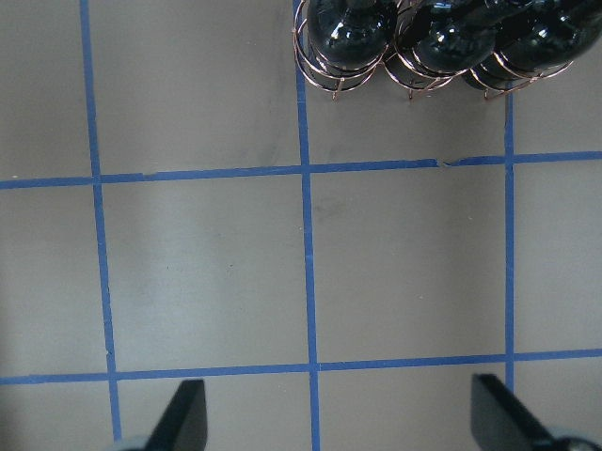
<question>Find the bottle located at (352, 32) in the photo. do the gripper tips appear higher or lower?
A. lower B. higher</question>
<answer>A. lower</answer>
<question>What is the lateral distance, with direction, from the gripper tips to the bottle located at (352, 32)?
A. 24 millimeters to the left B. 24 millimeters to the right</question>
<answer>B. 24 millimeters to the right</answer>
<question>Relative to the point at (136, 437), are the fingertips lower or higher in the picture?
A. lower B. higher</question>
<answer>B. higher</answer>
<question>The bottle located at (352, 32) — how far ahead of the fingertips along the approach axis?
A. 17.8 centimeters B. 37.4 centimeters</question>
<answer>A. 17.8 centimeters</answer>
